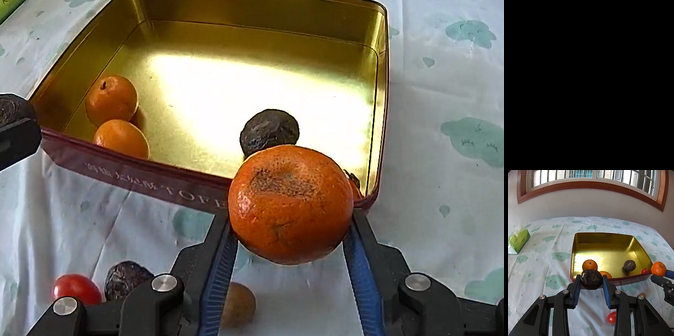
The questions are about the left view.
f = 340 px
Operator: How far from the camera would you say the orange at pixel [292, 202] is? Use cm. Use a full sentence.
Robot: From the lens, the orange at pixel [292, 202] is about 9.8 cm away.
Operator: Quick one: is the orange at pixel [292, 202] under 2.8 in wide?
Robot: Yep
